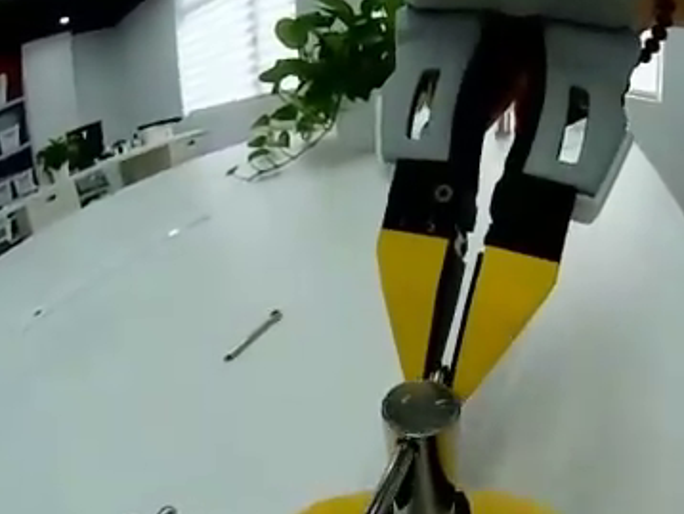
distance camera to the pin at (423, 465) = 8.8 centimeters.
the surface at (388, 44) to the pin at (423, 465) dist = 74.6 centimeters.
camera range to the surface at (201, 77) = 355.8 centimeters.
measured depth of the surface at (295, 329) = 24.6 centimeters.
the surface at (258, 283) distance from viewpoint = 31.2 centimeters.
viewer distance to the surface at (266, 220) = 46.1 centimeters.
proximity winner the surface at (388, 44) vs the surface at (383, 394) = The surface at (383, 394).
